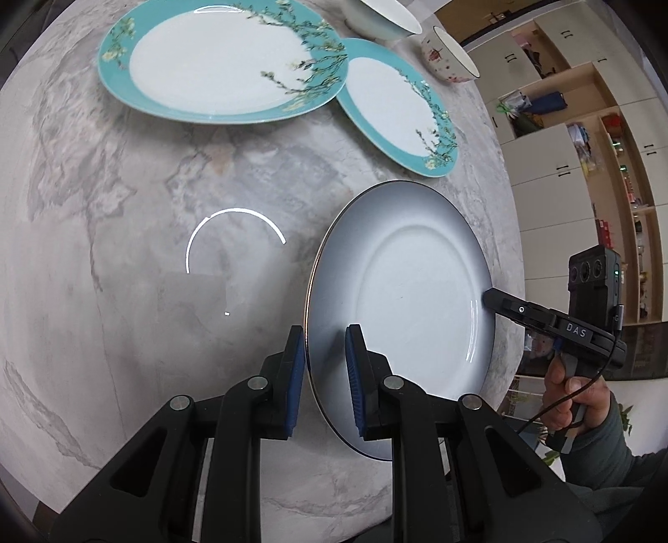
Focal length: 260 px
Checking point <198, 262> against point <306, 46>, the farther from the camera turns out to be point <306, 46>.
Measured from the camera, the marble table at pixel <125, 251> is 0.130 m away.
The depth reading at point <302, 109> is 0.166 m.
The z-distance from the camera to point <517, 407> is 1.987 m.
